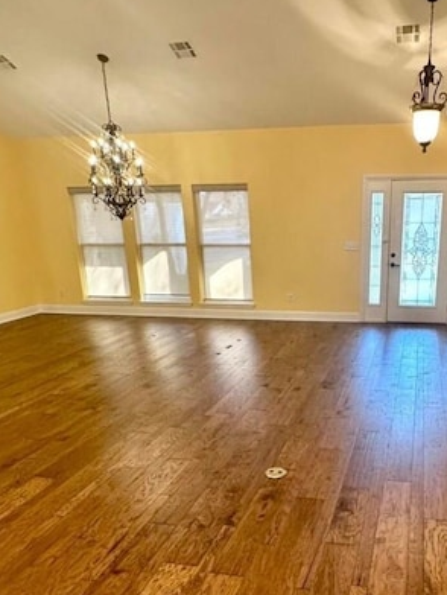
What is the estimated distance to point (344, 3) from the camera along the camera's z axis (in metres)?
4.85

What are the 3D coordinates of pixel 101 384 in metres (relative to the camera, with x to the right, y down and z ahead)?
(-1.12, 0.88, 5.02)

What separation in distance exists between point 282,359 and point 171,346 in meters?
1.54

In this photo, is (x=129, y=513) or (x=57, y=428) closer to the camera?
(x=129, y=513)

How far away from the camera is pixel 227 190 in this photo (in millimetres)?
7988

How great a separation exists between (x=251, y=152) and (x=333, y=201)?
53.2 inches

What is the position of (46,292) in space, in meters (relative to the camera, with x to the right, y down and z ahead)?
(-2.83, 0.07, 9.30)

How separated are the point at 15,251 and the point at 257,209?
389cm

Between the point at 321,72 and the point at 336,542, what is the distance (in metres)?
5.26

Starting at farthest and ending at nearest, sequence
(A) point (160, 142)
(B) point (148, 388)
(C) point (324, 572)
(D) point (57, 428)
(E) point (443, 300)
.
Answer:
(A) point (160, 142), (E) point (443, 300), (B) point (148, 388), (D) point (57, 428), (C) point (324, 572)

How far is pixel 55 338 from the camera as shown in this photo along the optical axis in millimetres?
7223

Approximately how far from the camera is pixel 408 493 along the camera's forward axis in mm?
2562

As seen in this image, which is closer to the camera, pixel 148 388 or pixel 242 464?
pixel 242 464

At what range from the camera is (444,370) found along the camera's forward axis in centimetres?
482

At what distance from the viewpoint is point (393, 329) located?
6765mm

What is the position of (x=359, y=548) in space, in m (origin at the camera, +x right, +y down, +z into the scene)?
(0.64, 1.19, 2.14)

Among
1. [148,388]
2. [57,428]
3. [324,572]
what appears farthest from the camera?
[148,388]

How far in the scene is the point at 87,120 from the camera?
7.99 metres

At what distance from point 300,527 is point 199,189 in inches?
250

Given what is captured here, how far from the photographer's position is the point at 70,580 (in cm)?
216

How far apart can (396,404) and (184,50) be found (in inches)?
170

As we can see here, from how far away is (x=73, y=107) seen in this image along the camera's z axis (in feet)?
25.3

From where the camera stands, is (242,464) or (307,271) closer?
(242,464)
